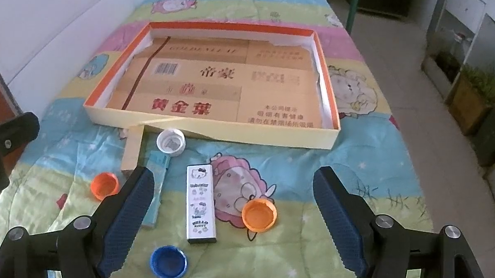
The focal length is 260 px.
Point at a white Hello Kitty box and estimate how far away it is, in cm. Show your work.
Position in the image: (202, 203)
Opposite edges: (185, 204), (214, 203)
Size in pixels = √((214 - 185)² + (204 - 203)²) = 29 px
True size ≈ 2.6 cm
Depth = focal length × true size / size in pixels = 260 × 2.6 / 29 = 23.3 cm
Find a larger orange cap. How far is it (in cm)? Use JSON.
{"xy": [259, 215], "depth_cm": 21.3}
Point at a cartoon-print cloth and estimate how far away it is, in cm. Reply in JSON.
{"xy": [364, 141], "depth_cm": 27.6}
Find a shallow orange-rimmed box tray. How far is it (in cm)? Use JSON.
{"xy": [327, 137], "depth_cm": 25.5}
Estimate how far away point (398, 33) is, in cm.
167.9
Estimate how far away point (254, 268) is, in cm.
17.9
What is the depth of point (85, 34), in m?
0.42
